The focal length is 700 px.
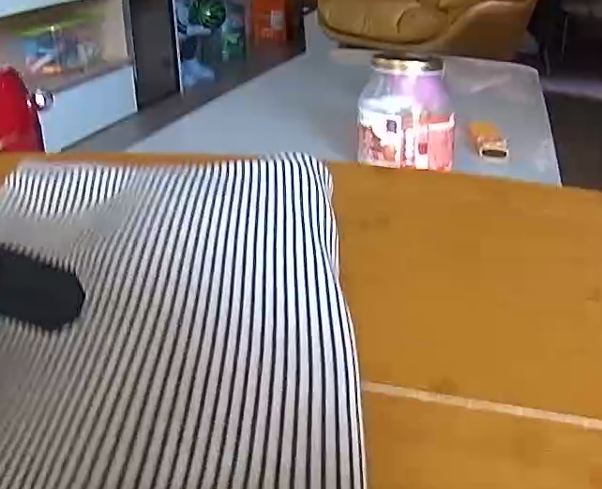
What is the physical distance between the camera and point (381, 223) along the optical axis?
410 mm

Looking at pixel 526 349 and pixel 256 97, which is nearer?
pixel 526 349

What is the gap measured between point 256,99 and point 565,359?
106.2 cm

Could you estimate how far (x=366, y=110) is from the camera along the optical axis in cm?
84.9

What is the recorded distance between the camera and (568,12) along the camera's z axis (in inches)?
162.92

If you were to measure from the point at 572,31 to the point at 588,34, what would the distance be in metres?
0.122

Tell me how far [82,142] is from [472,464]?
8.476 feet

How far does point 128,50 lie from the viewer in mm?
2900

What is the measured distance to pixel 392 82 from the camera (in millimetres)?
821

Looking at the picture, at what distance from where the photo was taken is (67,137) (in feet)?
8.309

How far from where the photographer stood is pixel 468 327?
30.3cm

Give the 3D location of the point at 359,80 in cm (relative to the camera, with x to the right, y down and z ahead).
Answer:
(12.6, -34.7, 145.1)

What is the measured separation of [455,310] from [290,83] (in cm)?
116.0

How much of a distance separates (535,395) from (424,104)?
611mm

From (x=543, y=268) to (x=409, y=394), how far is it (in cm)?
13.8

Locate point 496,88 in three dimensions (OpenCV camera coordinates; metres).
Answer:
(0.405, -0.332, 1.399)

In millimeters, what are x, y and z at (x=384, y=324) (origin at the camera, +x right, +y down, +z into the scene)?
(37, 34, 306)

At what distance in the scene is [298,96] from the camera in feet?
4.268

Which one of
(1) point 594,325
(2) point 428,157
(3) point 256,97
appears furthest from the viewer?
(3) point 256,97

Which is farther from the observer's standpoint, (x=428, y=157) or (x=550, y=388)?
(x=428, y=157)

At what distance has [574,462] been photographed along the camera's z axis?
0.727 ft

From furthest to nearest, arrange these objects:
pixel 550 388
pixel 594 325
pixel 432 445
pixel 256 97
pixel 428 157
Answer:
pixel 256 97 > pixel 428 157 > pixel 594 325 > pixel 550 388 > pixel 432 445

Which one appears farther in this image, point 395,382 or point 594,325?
point 594,325
